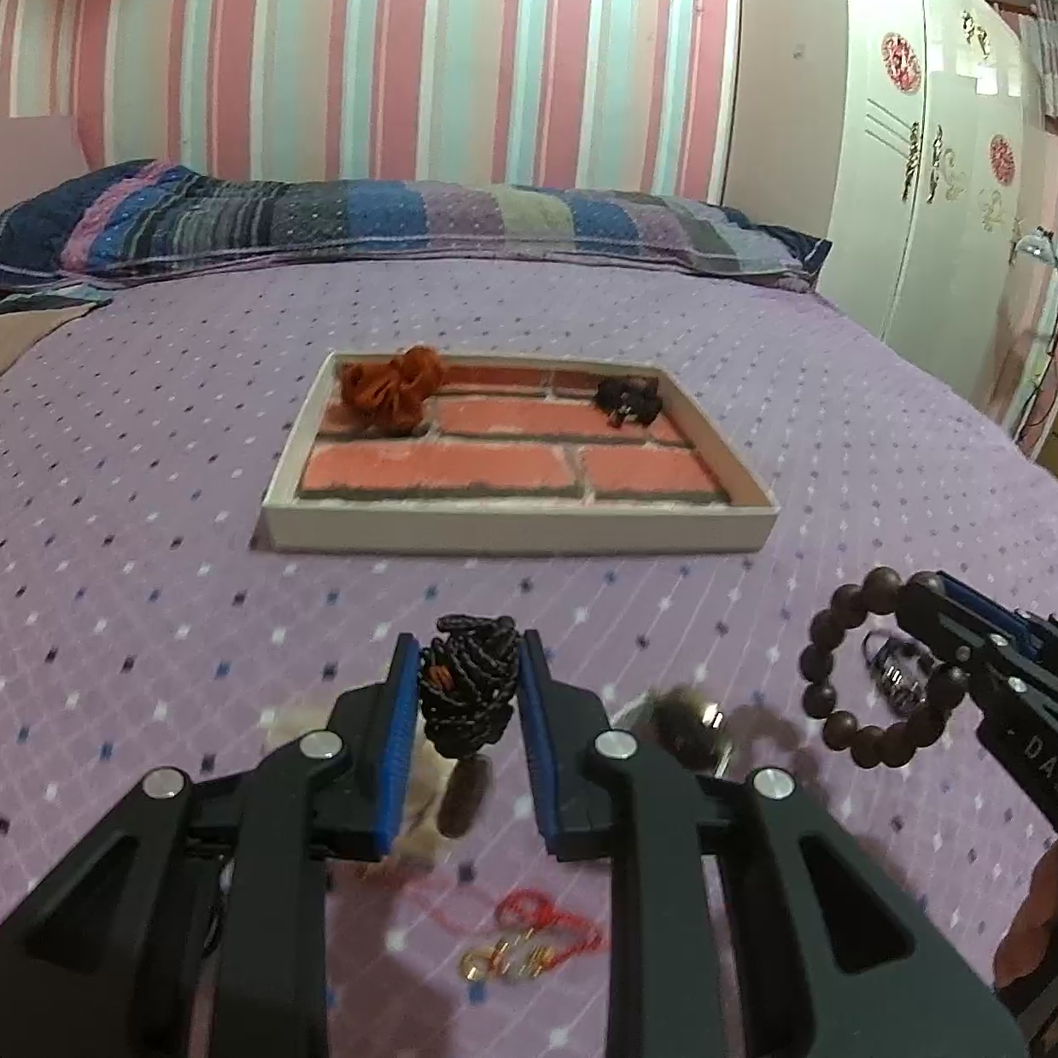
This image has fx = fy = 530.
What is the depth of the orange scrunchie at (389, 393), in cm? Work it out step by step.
True size ≈ 7.6 cm
Opposite edges: (350, 406), (442, 382)
Apparent size = √((442 − 350)² + (406 − 382)²) = 95 px
Depth = focal length × true size ÷ apparent size = 530 × 7.6 ÷ 95 = 42.4 cm
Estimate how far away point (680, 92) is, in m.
1.278
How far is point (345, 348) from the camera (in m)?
0.563
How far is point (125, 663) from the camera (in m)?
0.220
